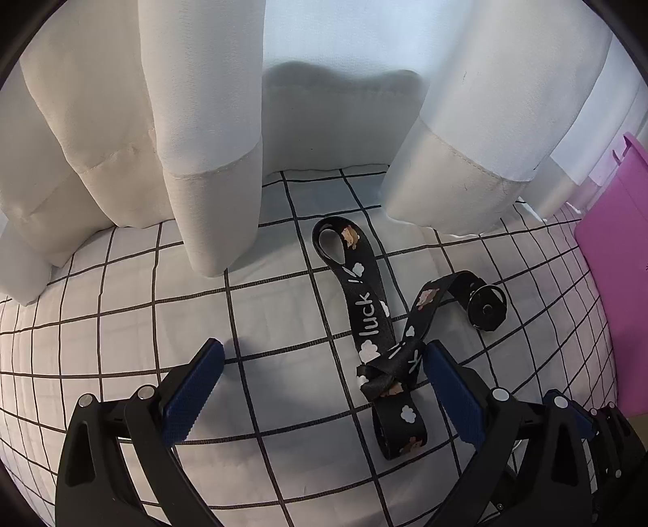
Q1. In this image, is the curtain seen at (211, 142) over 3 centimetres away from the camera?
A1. yes

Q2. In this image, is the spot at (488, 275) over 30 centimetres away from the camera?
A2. no

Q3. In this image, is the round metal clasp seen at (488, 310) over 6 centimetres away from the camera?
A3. yes

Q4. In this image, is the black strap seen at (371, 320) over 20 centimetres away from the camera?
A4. no

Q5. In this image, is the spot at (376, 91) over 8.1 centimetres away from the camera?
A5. yes

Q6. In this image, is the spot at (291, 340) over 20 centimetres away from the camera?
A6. no

